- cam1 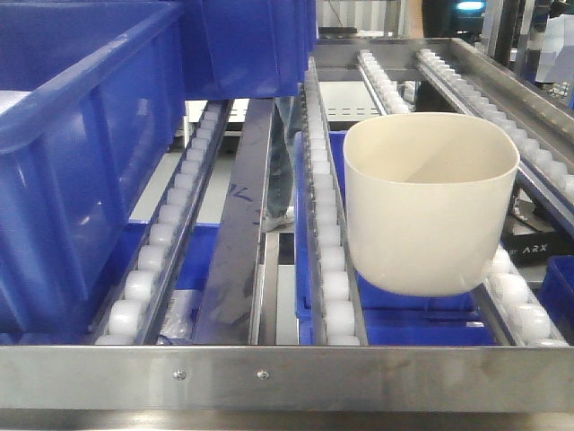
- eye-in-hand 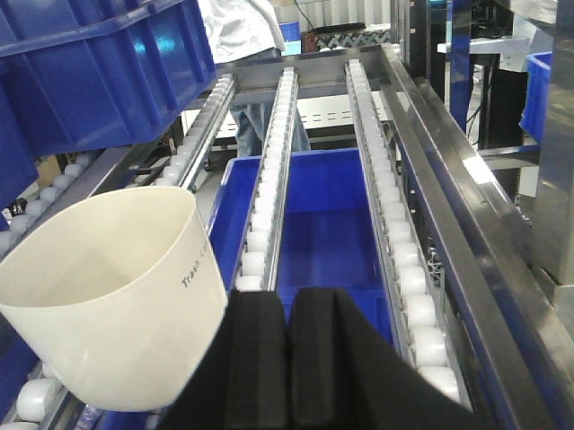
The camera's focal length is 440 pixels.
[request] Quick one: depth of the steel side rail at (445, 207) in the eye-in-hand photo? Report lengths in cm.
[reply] 49.0 centimetres.
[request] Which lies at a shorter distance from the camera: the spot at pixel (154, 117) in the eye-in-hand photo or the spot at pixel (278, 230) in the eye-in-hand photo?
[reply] The spot at pixel (278, 230) in the eye-in-hand photo.
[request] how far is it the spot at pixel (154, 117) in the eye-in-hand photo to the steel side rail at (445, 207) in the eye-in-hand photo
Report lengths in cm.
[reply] 42.4 centimetres.
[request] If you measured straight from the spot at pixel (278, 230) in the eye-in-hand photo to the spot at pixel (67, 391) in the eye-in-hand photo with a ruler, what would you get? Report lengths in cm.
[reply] 25.4 centimetres.
